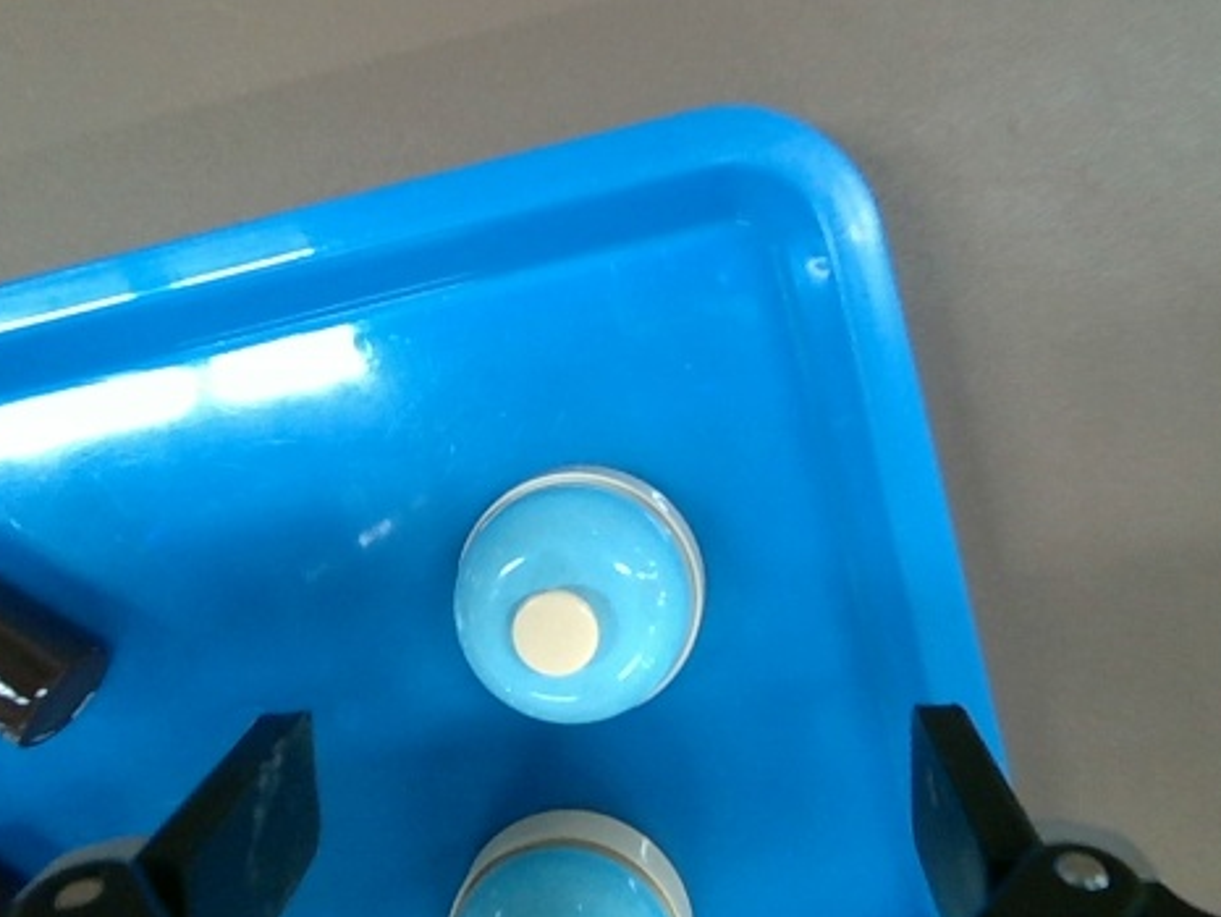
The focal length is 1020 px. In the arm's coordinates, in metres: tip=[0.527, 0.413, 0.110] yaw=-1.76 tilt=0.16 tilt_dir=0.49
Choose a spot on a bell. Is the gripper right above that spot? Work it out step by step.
Bell: pixel (577, 593)
Where the gripper would land: (663, 616)
Gap right in the picture ≈ -0.019 m
Gap up in the picture ≈ 0.007 m
Picture right, in the arm's axes = (cos(yaw), sin(yaw)) = (cos(-1.76), sin(-1.76)) = (-0.188, -0.982)
Picture up, in the arm's axes = (-sin(yaw), cos(yaw)) = (0.982, -0.188)
Move = gap right × picture right + gap up × picture up = -0.019 × (-0.188, -0.982) + 0.007 × (0.982, -0.188) = (0.010, 0.017) m
Target = tip + move = (0.527, 0.413) + (0.010, 0.017) = (0.537, 0.430) m
Length of the move = √(0.010² + 0.017²) = 0.01972 m
Lined up (within 0.02 m)? 0.01972 < 0.02, so yes
